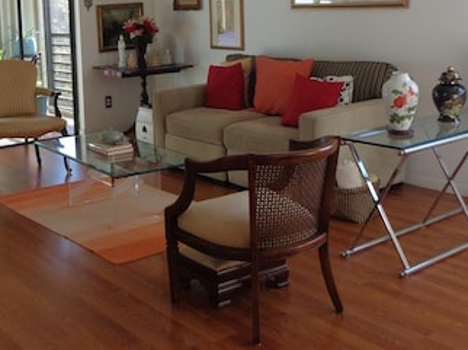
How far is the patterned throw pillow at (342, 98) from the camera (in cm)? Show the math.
Endpoints: (311, 77), (353, 77)
Physical size ~ 28.7 cm
Size in pixels = 353 - 311 = 42 px
Focal length ~ 710 px
Depth = focal length * physical size / size in pixels = 710 * 28.7 / 42 = 485.2 cm
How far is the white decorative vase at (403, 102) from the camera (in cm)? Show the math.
Endpoints: (400, 71), (400, 134)
Physical size ~ 31.9 cm
Size in pixels = 134 - 71 = 63 px
Depth = focal length * physical size / size in pixels = 710 * 31.9 / 63 = 359.5 cm
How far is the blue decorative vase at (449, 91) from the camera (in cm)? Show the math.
Endpoints: (458, 74), (438, 119)
Physical size ~ 26.7 cm
Size in pixels = sqrt((458 - 438)**2 + (119 - 74)**2) = 49 px
Depth = focal length * physical size / size in pixels = 710 * 26.7 / 49 = 386.9 cm
